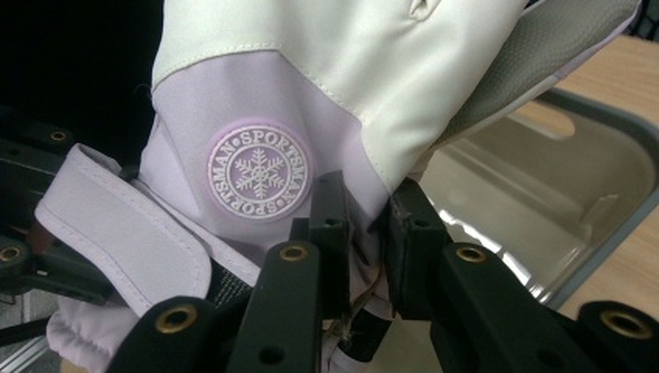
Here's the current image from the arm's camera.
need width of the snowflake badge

About 26 millimeters

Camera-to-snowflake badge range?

About 88 millimeters

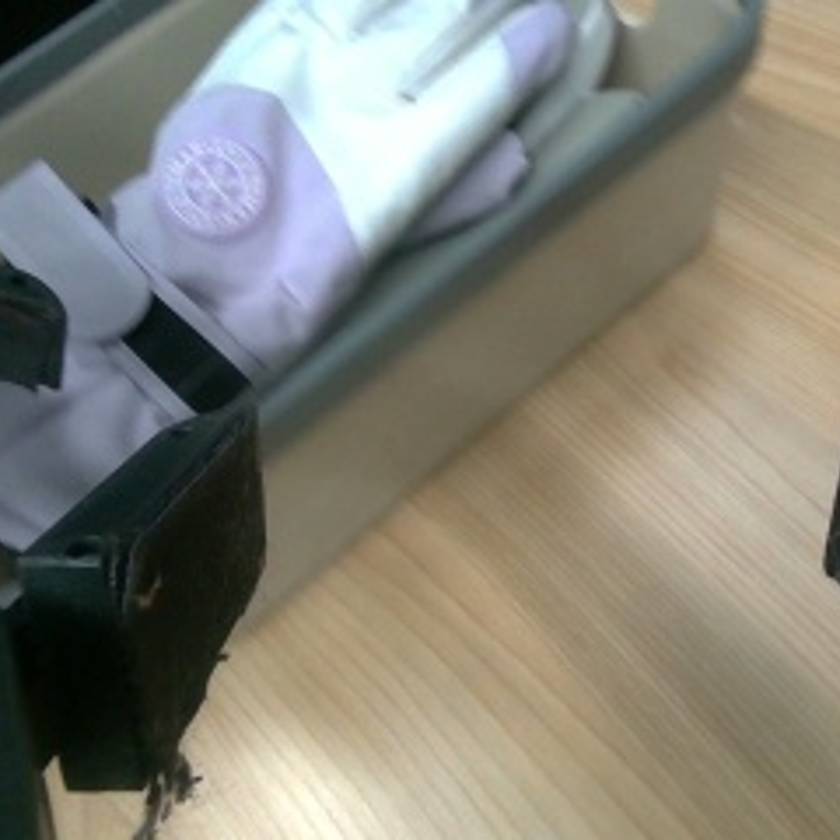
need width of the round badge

About 28 millimeters

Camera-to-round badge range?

About 218 millimeters

